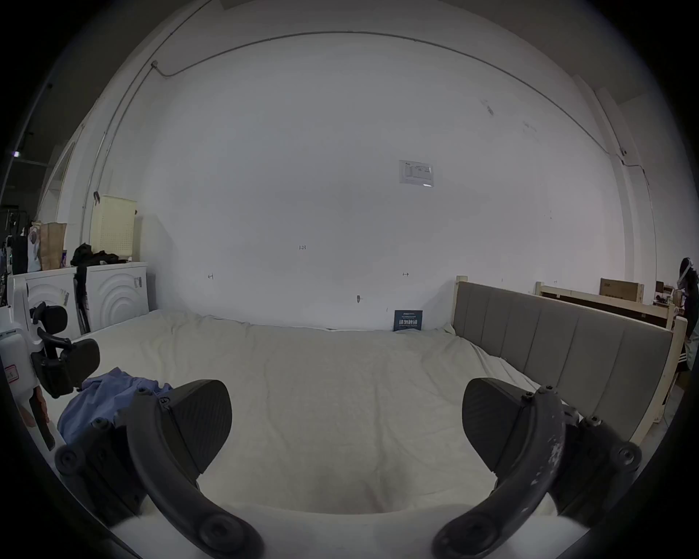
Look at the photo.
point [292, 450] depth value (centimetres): 32
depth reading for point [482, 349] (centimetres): 76
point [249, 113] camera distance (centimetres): 107
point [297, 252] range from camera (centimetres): 117
